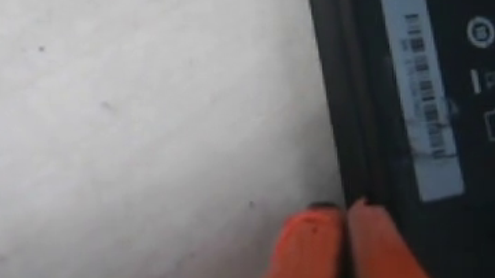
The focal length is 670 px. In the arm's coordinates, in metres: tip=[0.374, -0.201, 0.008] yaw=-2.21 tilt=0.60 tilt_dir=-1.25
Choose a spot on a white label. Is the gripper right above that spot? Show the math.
White label: at (406, 17)
Where the gripper would land: (312, 239)
Error right in the image ≈ 0.008 m
Error up in the image ≈ 0.042 m
Image right, in the arm's axes = (cos(yaw), sin(yaw)) = (cos(-2.21), sin(-2.21)) = (-0.597, -0.803)
Image up, in the arm's axes = (-sin(yaw), cos(yaw)) = (0.803, -0.597)
Move = error right × image right + error up × image up = 0.008 × (-0.597, -0.803) + 0.042 × (0.803, -0.597) = (0.029, -0.031) m
New position = tip + move = (0.374, -0.201) + (0.029, -0.031) = (0.403, -0.232) m
Length of the move = √(0.029² + (-0.031)²) = 0.042 m
Lined up (within 0.02 m)? 0.042 ≥ 0.02, so no
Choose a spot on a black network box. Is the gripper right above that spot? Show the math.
Black network box: at (471, 112)
Where the gripper would land: (312, 239)
Error right in the image ≈ 0.022 m
Error up in the image ≈ 0.025 m
Image right, in the arm's axes = (cos(yaw), sin(yaw)) = (cos(-2.21), sin(-2.21)) = (-0.597, -0.803)
Image up, in the arm's axes = (-sin(yaw), cos(yaw)) = (0.803, -0.597)
Move = error right × image right + error up × image up = 0.022 × (-0.597, -0.803) + 0.025 × (0.803, -0.597) = (0.007, -0.033) m
New position = tip + move = (0.374, -0.201) + (0.007, -0.033) = (0.381, -0.234) m
Length of the move = √(0.007² + (-0.033)²) = 0.034 m
Lined up (within 0.02 m)? 0.034 ≥ 0.02, so no
